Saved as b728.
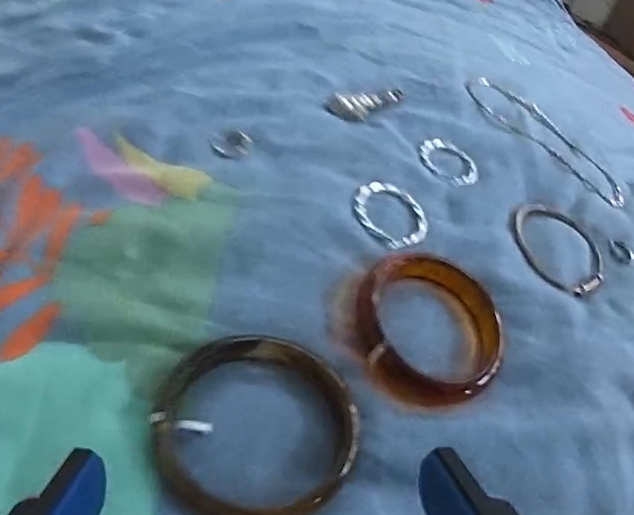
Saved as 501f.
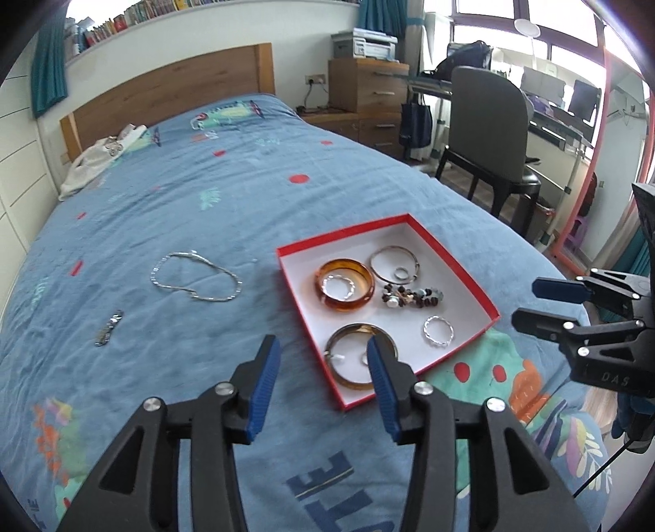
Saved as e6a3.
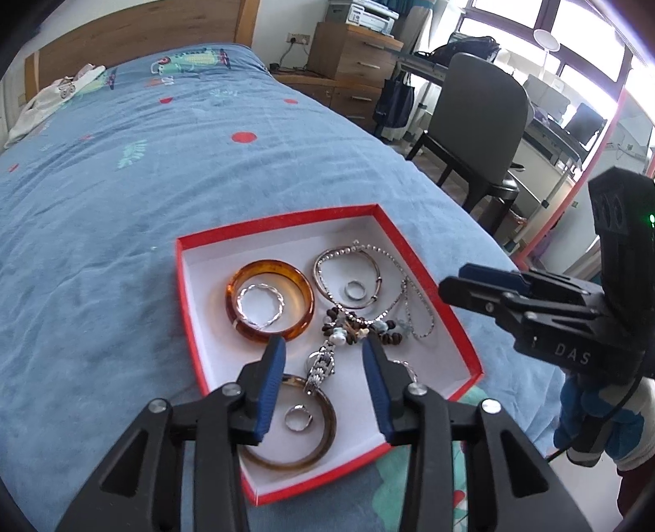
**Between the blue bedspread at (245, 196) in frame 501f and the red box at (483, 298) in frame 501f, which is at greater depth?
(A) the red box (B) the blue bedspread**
B

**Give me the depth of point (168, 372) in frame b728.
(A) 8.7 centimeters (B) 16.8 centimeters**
B

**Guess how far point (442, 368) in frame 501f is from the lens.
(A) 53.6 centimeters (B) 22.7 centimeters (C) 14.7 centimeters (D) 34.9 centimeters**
B

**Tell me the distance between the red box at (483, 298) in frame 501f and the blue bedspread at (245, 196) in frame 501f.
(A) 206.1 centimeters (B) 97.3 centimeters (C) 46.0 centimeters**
C

